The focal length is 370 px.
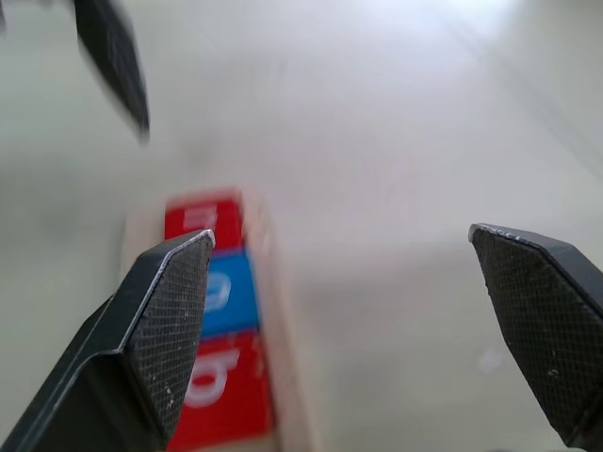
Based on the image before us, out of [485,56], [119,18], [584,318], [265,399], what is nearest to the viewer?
[584,318]

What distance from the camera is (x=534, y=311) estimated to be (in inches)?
2.91

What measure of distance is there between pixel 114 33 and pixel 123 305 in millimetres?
154

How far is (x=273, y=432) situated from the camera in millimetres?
116

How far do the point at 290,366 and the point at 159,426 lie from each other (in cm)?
7.4

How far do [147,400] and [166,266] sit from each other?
24 mm

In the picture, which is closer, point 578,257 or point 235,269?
point 578,257

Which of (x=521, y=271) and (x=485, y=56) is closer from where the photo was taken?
(x=521, y=271)

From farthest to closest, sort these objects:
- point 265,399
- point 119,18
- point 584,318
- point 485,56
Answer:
point 485,56 > point 119,18 > point 265,399 > point 584,318

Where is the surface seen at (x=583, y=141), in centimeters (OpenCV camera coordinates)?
(15.9, -4.7, 20.3)

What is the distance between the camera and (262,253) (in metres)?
0.17

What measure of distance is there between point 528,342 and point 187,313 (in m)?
0.07

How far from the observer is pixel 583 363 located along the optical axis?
6.2 centimetres

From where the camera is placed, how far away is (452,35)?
0.30 metres

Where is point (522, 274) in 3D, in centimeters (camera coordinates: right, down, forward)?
(4.8, 1.0, 7.8)

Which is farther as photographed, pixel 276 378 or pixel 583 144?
pixel 583 144

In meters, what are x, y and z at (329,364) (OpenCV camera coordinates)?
(0.012, 0.050, 0.134)

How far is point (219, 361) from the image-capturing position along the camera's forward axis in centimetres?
13.0

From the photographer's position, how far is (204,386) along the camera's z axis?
0.12 m

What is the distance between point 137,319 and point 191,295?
0.02 m

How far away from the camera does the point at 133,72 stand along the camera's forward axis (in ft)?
0.58

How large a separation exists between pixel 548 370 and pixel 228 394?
3.66 inches

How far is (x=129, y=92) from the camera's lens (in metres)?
0.17
